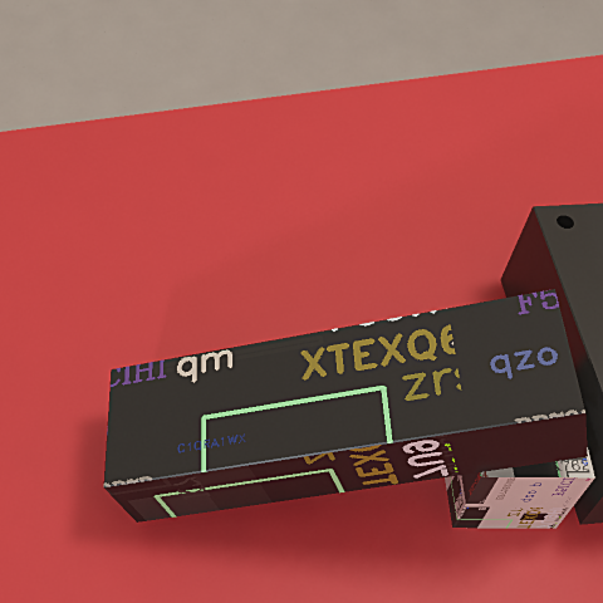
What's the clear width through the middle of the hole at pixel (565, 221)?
0.008 m
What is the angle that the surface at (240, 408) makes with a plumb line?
70 deg
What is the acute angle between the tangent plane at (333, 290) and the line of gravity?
90 deg
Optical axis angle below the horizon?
54 deg
